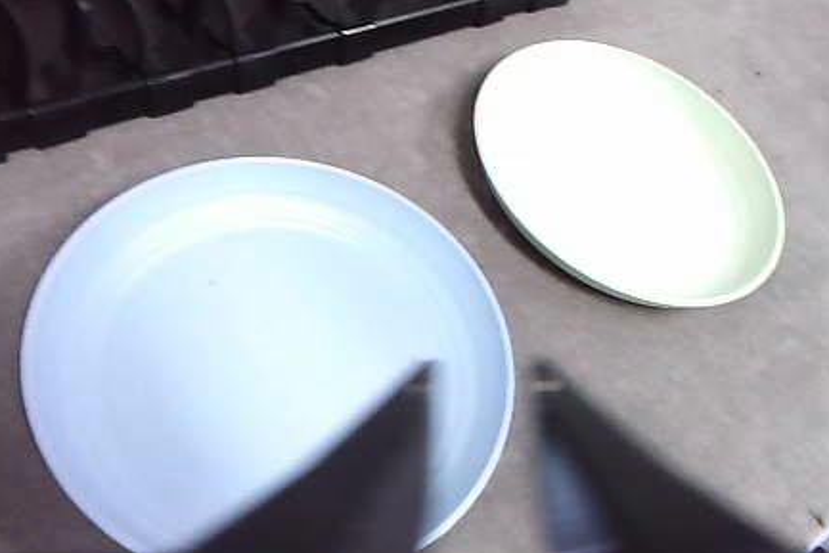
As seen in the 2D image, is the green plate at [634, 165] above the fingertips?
Yes.
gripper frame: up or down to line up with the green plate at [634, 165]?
Go down.
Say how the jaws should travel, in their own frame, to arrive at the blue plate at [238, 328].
The gripper should go 10.9 cm left, 11.1 cm down and 22.9 cm forward.
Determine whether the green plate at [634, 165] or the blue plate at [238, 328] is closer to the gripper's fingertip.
The blue plate is the closer one.
